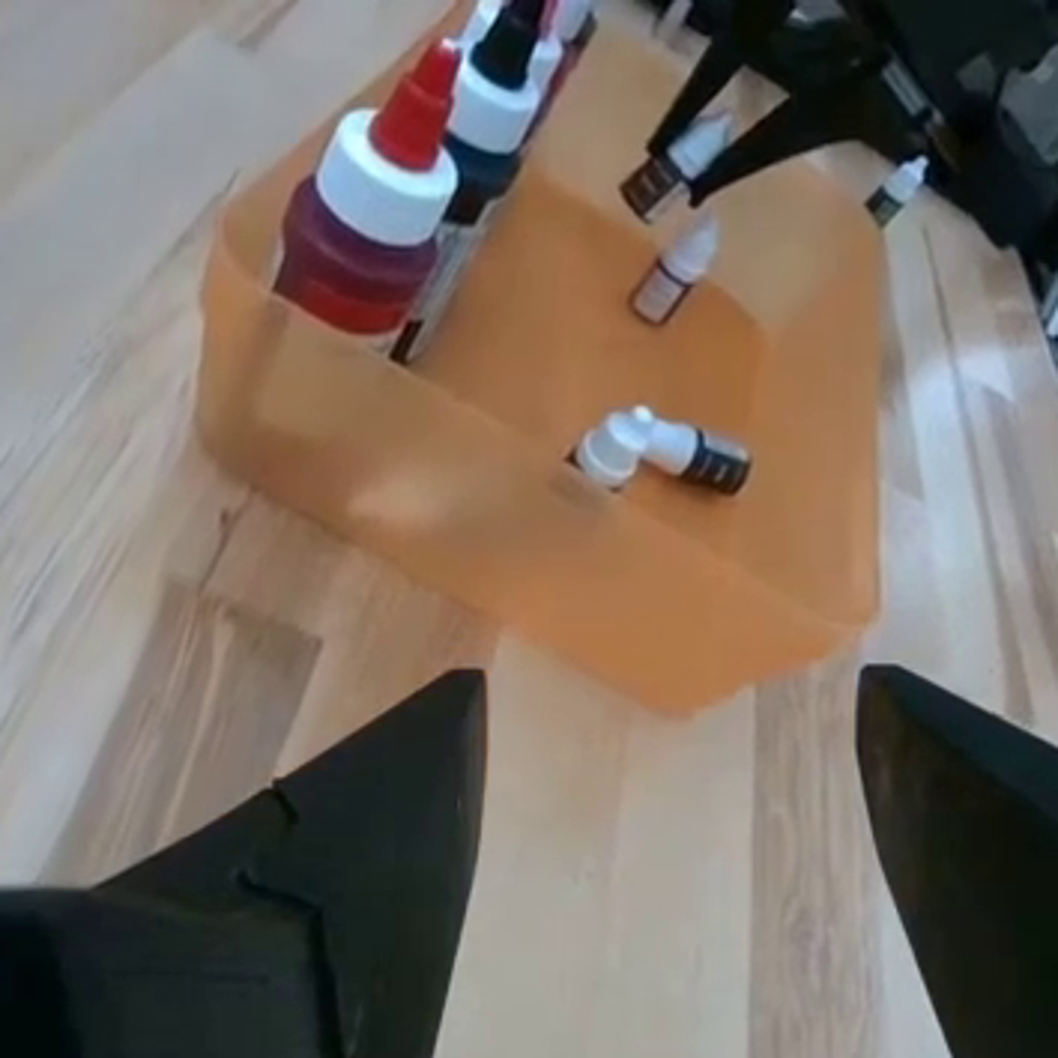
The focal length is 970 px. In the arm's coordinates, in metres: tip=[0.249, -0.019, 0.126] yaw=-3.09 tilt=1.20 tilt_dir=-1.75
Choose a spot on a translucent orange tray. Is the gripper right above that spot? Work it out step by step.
Translucent orange tray: pixel (688, 587)
Spot straight below the gripper: (315, 1052)
Error right in the picture ≈ 0.054 m
Error up in the picture ≈ 0.098 m
Picture right, in the arm's axes = (cos(yaw), sin(yaw)) = (cos(-3.09), sin(-3.09)) = (-0.999, -0.052)
Picture up, in the arm's axes = (-sin(yaw), cos(yaw)) = (0.052, -0.999)
Move = error right · picture right + error up · picture up = 0.054 · (-0.999, -0.052) + 0.098 · (0.052, -0.999) = (-0.049, -0.101) m
New position = tip + move = (0.249, -0.019) + (-0.049, -0.101) = (0.200, -0.120) m
Distance to move = √((-0.049)² + (-0.101)²) = 0.112 m
Lined up (within 0.02 m)? 0.112 ≥ 0.02, so no
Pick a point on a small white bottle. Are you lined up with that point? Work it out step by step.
Small white bottle: pixel (682, 267)
Spot straight below the gripper: (315, 1052)
Error right in the picture ≈ 0.074 m
Error up in the picture ≈ 0.288 m
Picture right, in the arm's axes = (cos(yaw), sin(yaw)) = (cos(-3.09), sin(-3.09)) = (-0.999, -0.052)
Picture up, in the arm's axes = (-sin(yaw), cos(yaw)) = (0.052, -0.999)
Move = error right · picture right + error up · picture up = 0.074 · (-0.999, -0.052) + 0.288 · (0.052, -0.999) = (-0.059, -0.292) m
New position = tip + move = (0.249, -0.019) + (-0.059, -0.292) = (0.190, -0.311) m
Distance to move = √((-0.059)² + (-0.292)²) = 0.298 m
Lined up (within 0.02 m)? 0.298 ≥ 0.02, so no
